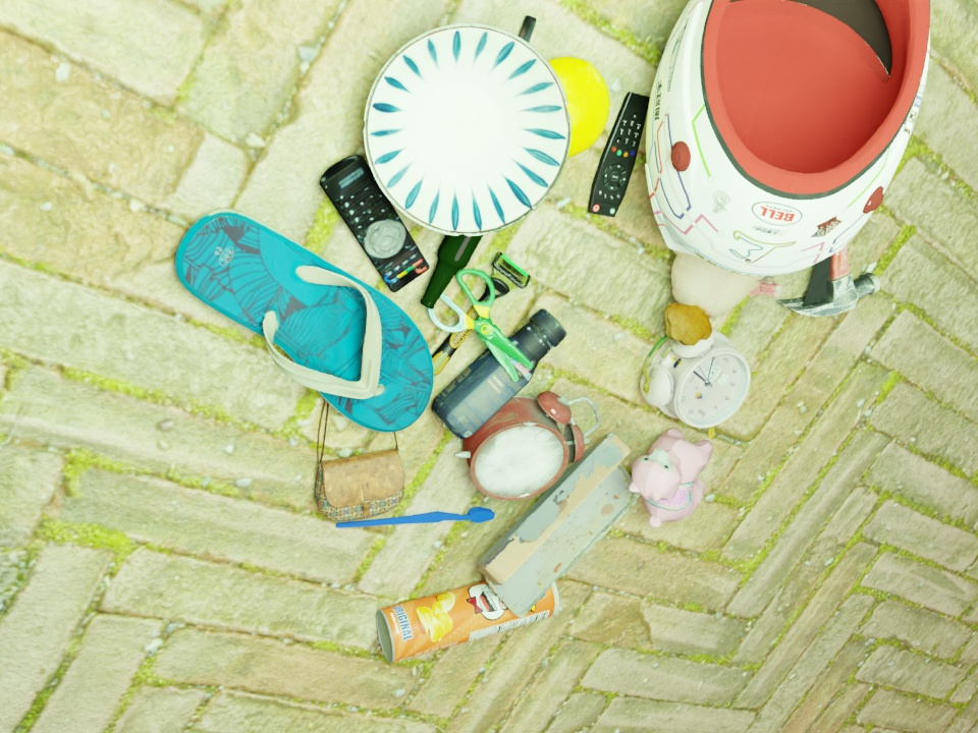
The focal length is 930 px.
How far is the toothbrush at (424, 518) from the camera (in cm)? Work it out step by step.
Edge pixels: (338, 522), (494, 516)
Physical span across the view ≈ 17.5 cm
Span in the image = sqrt((494 - 338)^2 + (522 - 516)^2) = 156 px
Distance = focal length * physical span / span in the image = 930 * 17.5 / 156 = 104.3 cm
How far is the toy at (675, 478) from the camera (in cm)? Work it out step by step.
Edge pixels: (670, 429), (670, 521)
Physical span across the view ≈ 10.9 cm
Span in the image = 521 - 429 = 92 px
Distance = focal length * physical span / span in the image = 930 * 10.9 / 92 = 110.2 cm
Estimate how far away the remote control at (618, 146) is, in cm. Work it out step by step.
Edge pixels: (638, 93), (599, 215)
Physical span across the view ≈ 12.9 cm
Span in the image = sqrt((638 - 599)^2 + (215 - 93)^2) = 128 px
Distance = focal length * physical span / span in the image = 930 * 12.9 / 128 = 93.7 cm
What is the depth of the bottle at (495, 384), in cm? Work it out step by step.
Edge pixels: (444, 424), (557, 320)
Physical span across the view ≈ 16.0 cm
Span in the image = sqrt((557 - 444)^2 + (424 - 320)^2) = 154 px
Distance = focal length * physical span / span in the image = 930 * 16.0 / 154 = 96.6 cm
